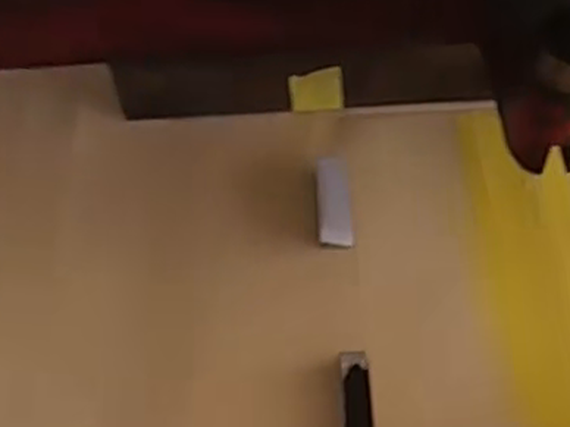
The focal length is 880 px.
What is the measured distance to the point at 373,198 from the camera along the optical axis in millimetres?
341

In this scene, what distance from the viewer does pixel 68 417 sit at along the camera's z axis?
0.935 ft

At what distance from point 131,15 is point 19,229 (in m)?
0.092

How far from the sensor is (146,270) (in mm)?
326

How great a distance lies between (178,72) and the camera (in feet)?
1.159

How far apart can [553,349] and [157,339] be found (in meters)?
0.135

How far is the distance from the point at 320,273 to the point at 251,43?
9.4cm

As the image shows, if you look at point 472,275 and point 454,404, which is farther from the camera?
point 472,275

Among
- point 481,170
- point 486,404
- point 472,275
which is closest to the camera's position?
point 486,404

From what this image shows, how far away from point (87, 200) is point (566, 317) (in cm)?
18.7

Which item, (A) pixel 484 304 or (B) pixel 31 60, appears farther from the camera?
(B) pixel 31 60

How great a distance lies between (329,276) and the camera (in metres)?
0.318

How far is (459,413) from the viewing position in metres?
0.285

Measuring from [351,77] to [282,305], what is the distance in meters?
0.101

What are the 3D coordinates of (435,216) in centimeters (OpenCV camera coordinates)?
(5.7, 0.1, 33.5)

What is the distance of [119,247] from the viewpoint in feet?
1.101

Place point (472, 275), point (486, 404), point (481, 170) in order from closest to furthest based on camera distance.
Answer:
point (486, 404) < point (472, 275) < point (481, 170)

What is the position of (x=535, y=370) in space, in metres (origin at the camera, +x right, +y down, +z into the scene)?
(0.084, 0.053, 0.294)

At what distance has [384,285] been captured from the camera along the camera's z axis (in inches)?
12.39

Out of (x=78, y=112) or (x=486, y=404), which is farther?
(x=78, y=112)

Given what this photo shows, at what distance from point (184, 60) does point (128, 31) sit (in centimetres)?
2.4

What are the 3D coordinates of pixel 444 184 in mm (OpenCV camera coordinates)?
(63, -12, 345)

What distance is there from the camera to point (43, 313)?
0.314m
